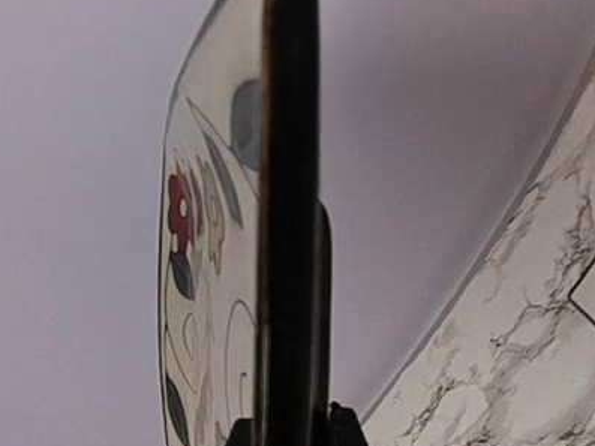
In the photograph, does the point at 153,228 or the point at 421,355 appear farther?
the point at 421,355

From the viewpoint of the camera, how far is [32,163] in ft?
1.334

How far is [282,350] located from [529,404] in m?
0.353

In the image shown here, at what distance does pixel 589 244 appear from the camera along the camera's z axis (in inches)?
12.90

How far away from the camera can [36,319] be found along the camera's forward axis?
0.521 meters

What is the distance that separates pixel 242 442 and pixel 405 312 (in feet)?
1.538

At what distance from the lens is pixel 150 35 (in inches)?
13.81

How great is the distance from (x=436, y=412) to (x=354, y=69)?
0.322 meters

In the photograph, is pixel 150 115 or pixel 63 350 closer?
pixel 150 115

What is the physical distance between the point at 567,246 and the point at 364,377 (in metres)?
0.309

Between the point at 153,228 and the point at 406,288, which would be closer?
the point at 153,228

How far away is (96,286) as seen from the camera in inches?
19.39

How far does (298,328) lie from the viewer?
6.4cm

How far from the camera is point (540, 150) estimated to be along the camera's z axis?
0.404 metres

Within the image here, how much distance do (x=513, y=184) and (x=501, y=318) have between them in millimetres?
116

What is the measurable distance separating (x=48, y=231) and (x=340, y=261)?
10.92 inches

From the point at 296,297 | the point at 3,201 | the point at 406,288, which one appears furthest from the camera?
the point at 406,288

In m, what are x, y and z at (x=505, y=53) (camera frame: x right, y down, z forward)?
(0.165, -0.130, 0.368)

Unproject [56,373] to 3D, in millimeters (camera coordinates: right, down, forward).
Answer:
(-296, 192, 577)

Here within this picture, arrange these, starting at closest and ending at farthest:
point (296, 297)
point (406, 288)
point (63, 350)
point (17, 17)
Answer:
point (296, 297), point (17, 17), point (406, 288), point (63, 350)

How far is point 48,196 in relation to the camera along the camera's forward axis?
1.405 feet

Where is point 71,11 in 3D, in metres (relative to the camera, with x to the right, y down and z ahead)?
(-0.167, -0.155, 0.334)

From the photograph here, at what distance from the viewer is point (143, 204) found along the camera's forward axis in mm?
436
